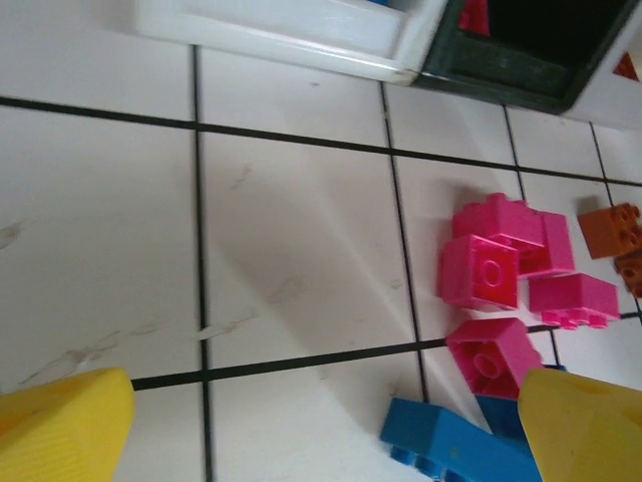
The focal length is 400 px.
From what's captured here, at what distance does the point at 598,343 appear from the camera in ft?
0.821

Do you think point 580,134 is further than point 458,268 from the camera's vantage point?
Yes

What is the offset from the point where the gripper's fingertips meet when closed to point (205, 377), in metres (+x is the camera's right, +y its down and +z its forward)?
(-0.043, 0.015, 0.052)

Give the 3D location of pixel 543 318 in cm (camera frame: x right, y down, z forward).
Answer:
(12.7, 4.3, 22.4)

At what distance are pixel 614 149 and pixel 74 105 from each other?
369 mm

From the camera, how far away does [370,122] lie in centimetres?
20.8

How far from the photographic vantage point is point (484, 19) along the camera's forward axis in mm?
213

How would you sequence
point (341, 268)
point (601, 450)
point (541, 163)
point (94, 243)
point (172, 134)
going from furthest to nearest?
1. point (541, 163)
2. point (341, 268)
3. point (172, 134)
4. point (94, 243)
5. point (601, 450)

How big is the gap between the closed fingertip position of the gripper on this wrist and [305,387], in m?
0.072

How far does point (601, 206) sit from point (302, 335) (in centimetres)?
25.5

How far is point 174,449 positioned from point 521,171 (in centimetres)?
24.7

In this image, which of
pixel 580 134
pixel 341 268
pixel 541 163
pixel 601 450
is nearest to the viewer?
pixel 601 450

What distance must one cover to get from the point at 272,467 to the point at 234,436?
0.77 inches

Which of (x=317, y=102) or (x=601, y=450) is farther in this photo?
(x=317, y=102)

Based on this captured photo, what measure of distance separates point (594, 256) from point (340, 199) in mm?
195

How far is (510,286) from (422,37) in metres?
0.123

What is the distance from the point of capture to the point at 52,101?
0.144 m

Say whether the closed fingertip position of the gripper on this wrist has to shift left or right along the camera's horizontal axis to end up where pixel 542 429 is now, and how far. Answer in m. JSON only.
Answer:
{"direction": "right", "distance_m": 0.047}

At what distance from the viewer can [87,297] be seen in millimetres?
135

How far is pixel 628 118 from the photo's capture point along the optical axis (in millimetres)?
269

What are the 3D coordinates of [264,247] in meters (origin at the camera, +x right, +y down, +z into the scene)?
(-0.023, 0.002, 0.167)

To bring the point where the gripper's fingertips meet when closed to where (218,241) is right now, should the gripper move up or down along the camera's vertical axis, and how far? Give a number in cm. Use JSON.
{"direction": "up", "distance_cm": 3.5}

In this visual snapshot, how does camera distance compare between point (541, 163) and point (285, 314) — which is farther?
point (541, 163)

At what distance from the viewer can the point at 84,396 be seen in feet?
0.253

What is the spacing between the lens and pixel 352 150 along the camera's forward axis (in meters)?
0.199

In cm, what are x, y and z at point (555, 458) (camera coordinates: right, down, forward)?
(4.9, 4.4, 8.1)

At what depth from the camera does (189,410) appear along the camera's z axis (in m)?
0.141
